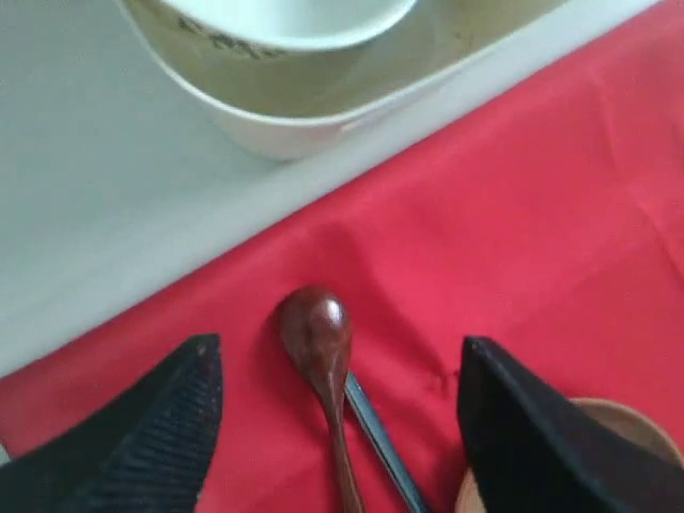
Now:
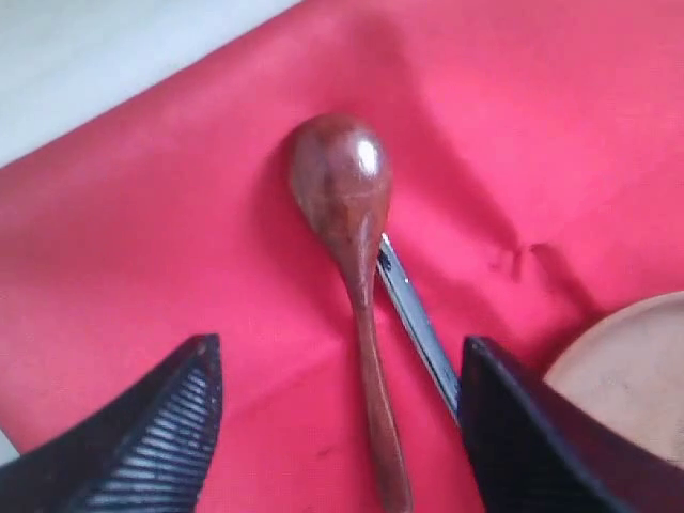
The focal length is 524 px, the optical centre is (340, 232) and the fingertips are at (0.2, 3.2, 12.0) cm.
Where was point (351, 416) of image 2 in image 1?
[329, 510]
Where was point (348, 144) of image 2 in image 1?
[322, 305]
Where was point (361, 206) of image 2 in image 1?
[332, 349]
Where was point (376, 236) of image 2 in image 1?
[343, 371]
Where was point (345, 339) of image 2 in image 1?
[323, 449]
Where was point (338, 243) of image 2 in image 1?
[316, 377]
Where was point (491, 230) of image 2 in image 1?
[425, 362]
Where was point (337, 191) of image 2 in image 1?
[314, 339]
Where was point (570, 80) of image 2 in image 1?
[470, 256]
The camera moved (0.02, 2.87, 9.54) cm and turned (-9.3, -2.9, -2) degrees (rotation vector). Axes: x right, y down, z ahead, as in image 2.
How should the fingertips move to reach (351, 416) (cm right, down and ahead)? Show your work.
In image 1: (329, 510)
Lens distortion: small
Without the rotation = (329, 510) rotated by (9.3, 2.9, 2) degrees = (348, 409)
Shift in y = 409 - 416 = -7 px, too small to triangulate
Depth by eye: about 23.2 cm
Right of the camera = (x - centre x) * depth / focal length = (351 - 340) * 23.2 / 524 = 0.5 cm
Down from the camera = (y - centre y) * depth / focal length = (416 - 232) * 23.2 / 524 = 8.1 cm
From the fingertips = (right, down, depth) - fingertips = (0.5, 8.1, 23.2) - (0.2, 3.2, 12.0) = (0.3, 4.9, 11.2) cm
Would the fingertips close on that exact spot? no
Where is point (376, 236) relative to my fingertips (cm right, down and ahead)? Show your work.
In image 1: (343, 371)
Lens distortion: small
Without the rotation = (343, 371) rotated by (9.3, 2.9, 2) degrees = (366, 284)
Shift in y = 284 - 236 = 48 px
Pixels from centre = 284 - 232 = 52 px
Depth = (focal length * move down - pixels from centre * move ahead) / shift = (524 * 2.87 - 52 * 9.54) / 48 = (1503.88 - 496.08) / 48 = 1007.8 / 48 = 21.0 cm
Right of the camera = (x - centre x) * depth / focal length = (376 - 340) * 21.0 / 524 = 1.4 cm
Down from the camera = (y - centre y) * depth / focal length = (236 - 232) * 21.0 / 524 = 0.2 cm
From the fingertips = (right, down, depth) - fingertips = (1.4, 0.2, 21.0) - (0.2, 3.2, 12.0) = (1.2, -3.0, 9.0) cm
Would the fingertips close on that exact spot? no
